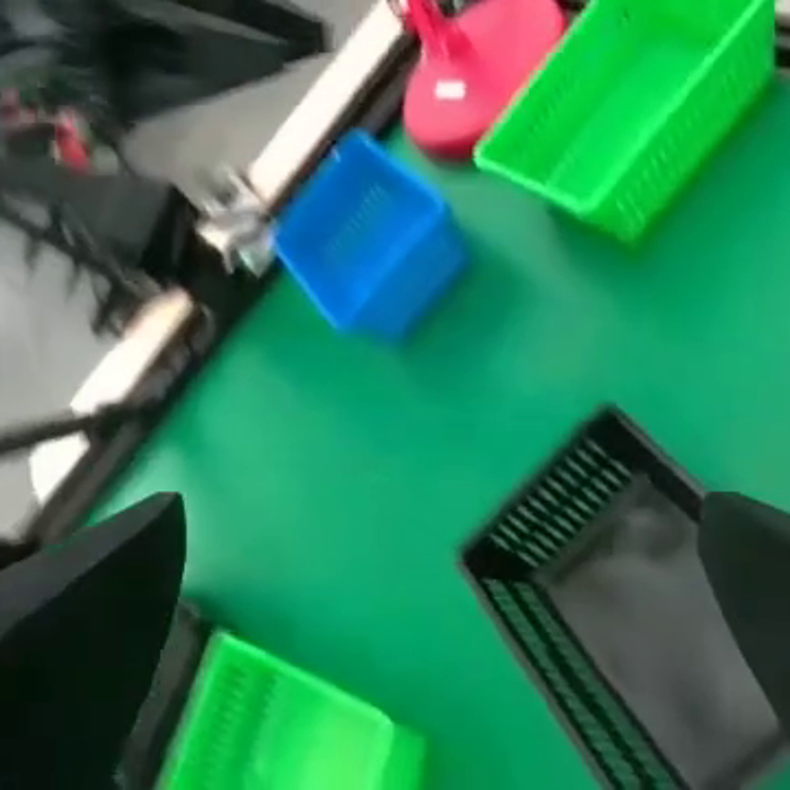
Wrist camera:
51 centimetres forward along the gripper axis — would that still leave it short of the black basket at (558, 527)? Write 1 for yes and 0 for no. 0
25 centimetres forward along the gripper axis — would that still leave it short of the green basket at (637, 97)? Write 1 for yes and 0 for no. 1
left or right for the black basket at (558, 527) right
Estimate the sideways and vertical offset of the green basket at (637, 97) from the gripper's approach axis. 16.0 centimetres right, then 7.8 centimetres up
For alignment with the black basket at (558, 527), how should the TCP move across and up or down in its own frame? 8.5 centimetres right, then 13.7 centimetres down
